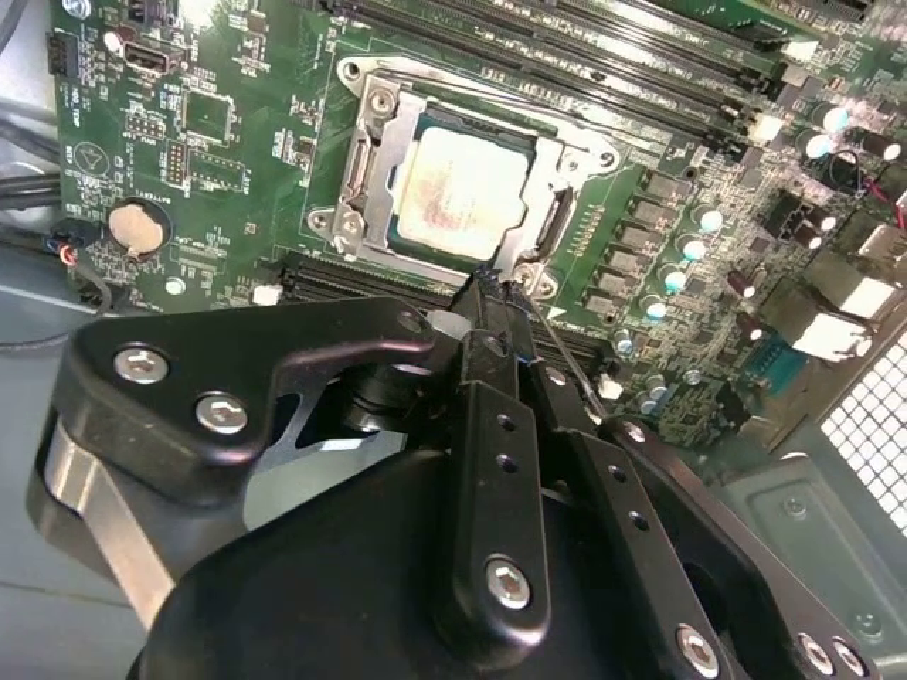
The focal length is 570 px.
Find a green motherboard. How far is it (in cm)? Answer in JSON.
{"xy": [644, 131], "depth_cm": 19.7}
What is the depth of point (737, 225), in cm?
21.6
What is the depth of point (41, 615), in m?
0.13
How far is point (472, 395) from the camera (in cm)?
9.6
